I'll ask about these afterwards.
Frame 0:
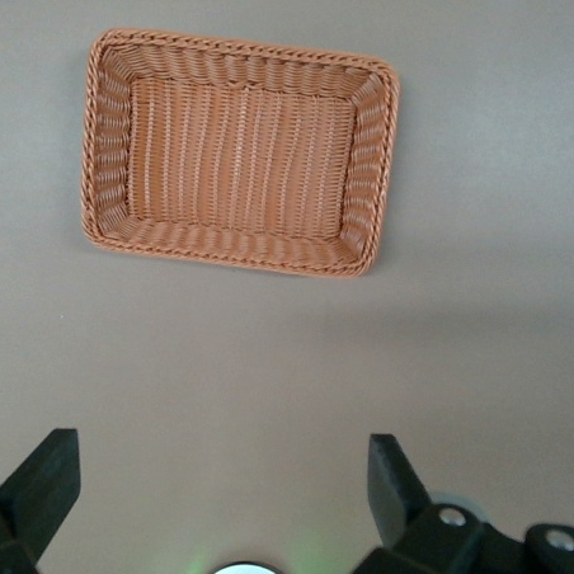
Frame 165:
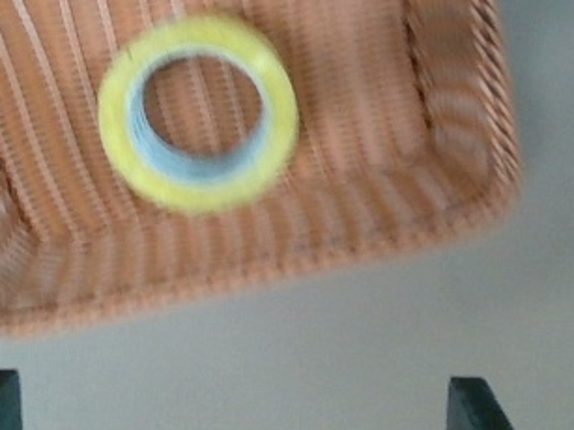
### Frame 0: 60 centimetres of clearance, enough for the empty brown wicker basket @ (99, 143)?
yep

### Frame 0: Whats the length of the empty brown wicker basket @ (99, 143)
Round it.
In real life, the empty brown wicker basket @ (99, 143) is about 34 centimetres long.

